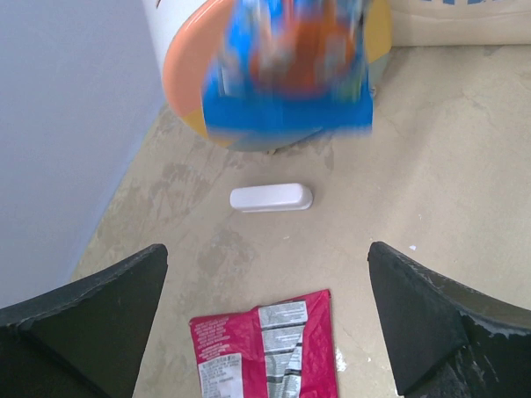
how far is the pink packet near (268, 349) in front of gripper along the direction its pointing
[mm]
53
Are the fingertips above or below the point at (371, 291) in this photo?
above
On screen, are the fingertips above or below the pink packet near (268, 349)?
above
